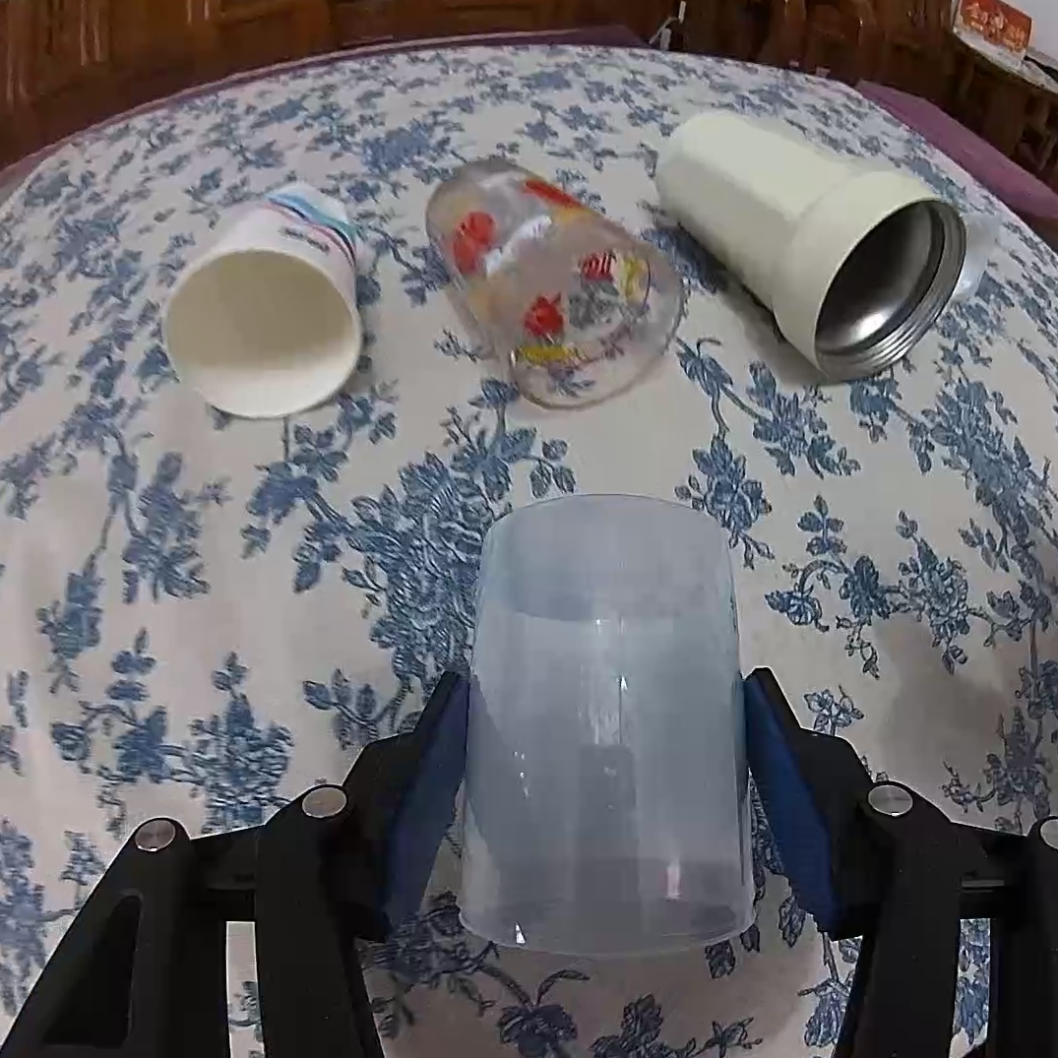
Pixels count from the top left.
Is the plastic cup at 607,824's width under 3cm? Nope.
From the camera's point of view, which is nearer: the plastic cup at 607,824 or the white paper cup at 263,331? The plastic cup is in front.
